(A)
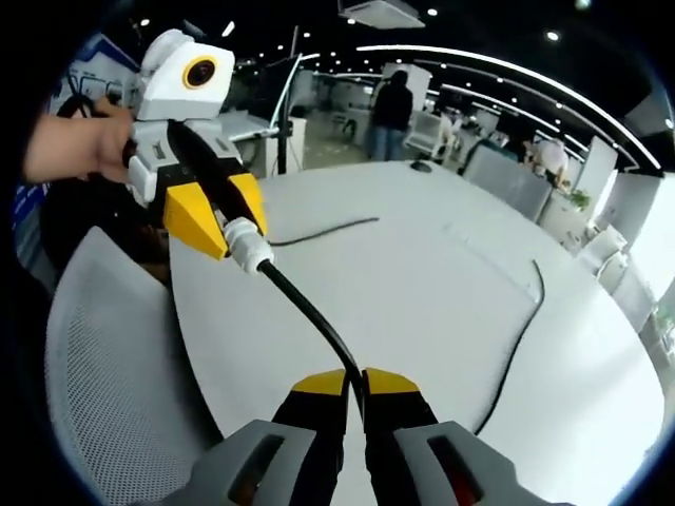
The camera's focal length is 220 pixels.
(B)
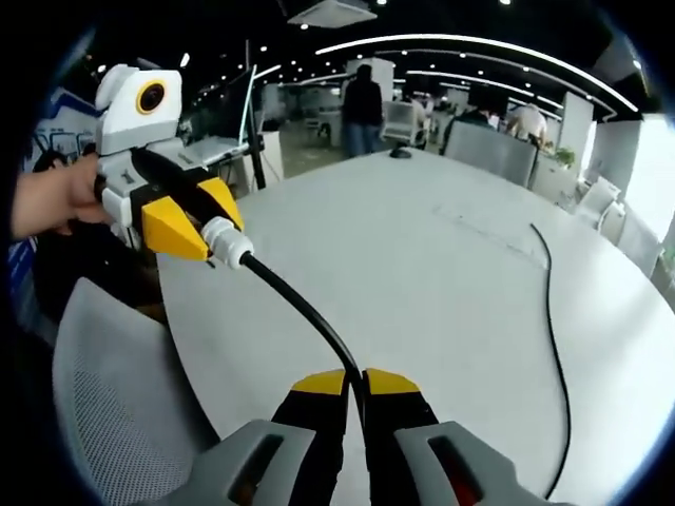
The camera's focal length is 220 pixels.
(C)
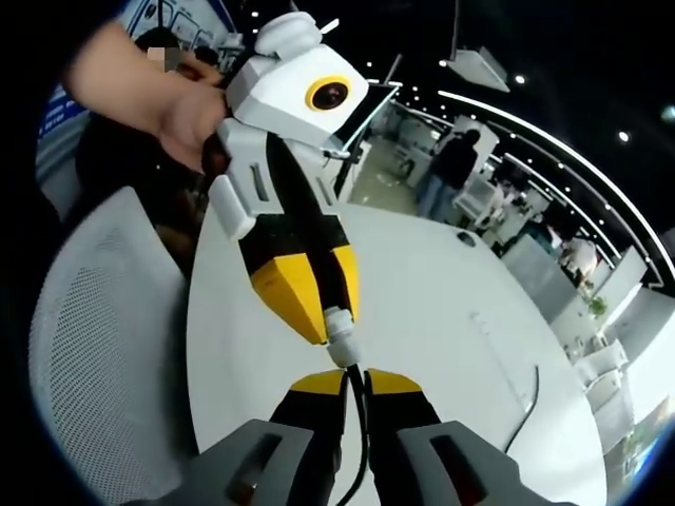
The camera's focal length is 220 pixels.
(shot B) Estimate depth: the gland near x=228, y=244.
10 cm
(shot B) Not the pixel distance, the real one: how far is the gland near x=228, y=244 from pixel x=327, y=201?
45 cm
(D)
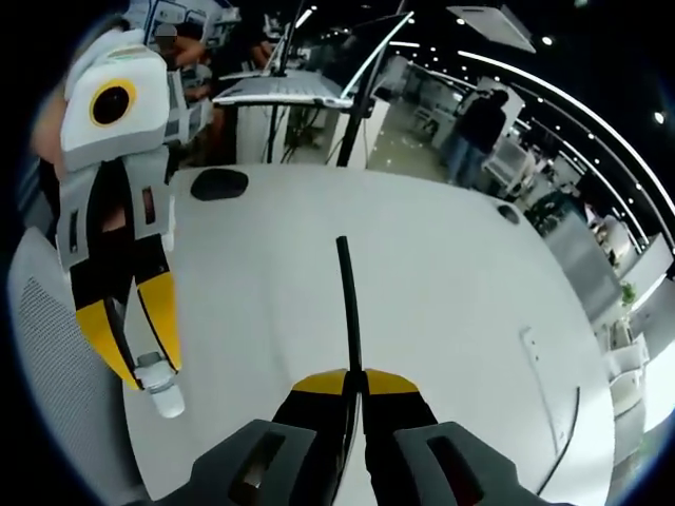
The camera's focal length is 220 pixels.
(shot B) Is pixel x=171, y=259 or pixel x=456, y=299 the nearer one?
pixel x=456, y=299
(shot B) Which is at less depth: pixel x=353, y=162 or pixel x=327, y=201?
pixel x=327, y=201
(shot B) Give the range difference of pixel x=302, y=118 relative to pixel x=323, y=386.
426 cm
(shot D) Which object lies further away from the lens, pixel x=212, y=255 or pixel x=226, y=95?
pixel x=226, y=95
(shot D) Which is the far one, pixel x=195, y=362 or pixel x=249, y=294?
pixel x=249, y=294
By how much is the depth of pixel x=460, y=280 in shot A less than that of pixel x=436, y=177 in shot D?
223 cm
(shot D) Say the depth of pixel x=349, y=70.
32 cm
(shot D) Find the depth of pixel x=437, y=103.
359 cm
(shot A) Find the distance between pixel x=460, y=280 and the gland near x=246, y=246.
39 cm
